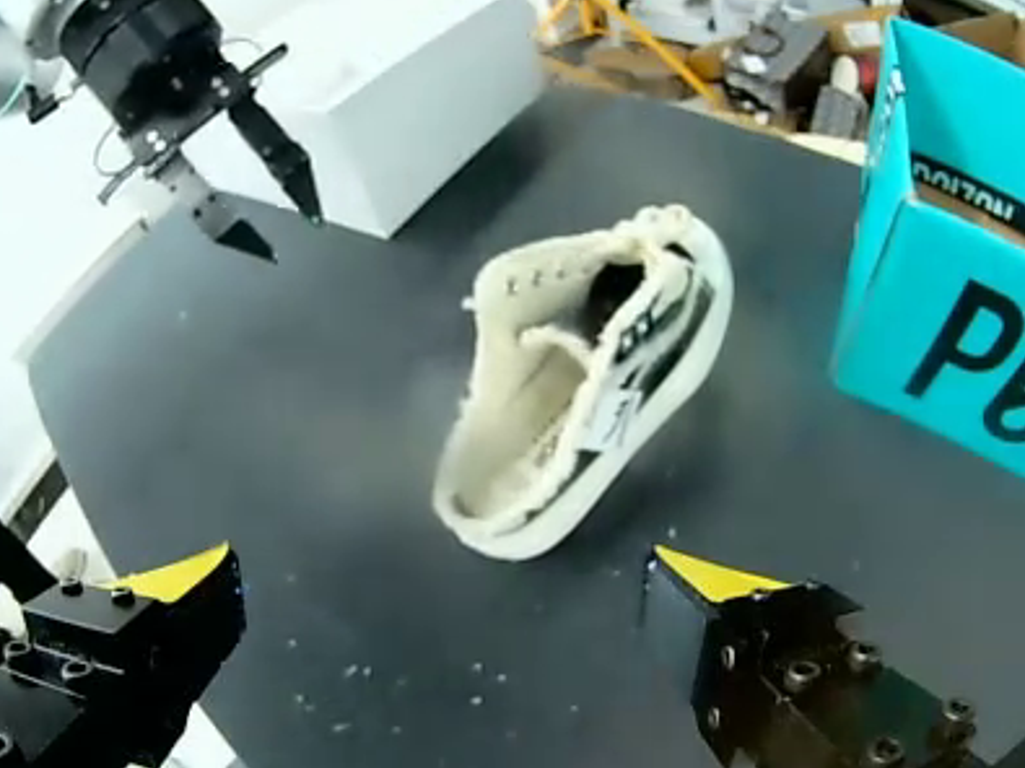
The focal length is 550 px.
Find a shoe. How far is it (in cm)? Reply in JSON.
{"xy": [585, 387], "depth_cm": 26.1}
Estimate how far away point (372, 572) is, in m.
0.316
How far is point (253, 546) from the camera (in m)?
0.349
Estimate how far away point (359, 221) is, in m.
0.502
